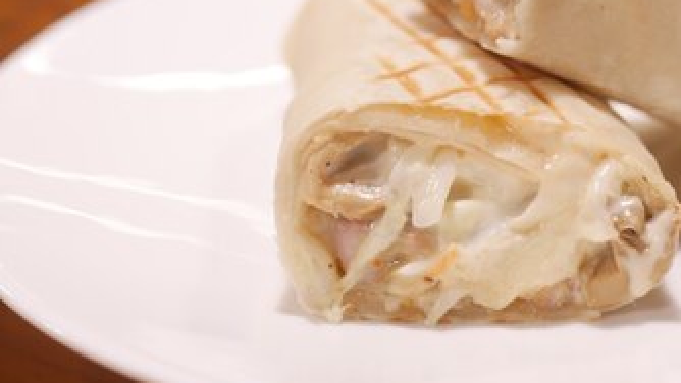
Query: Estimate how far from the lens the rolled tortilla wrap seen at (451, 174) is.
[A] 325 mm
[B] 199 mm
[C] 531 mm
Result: [A] 325 mm
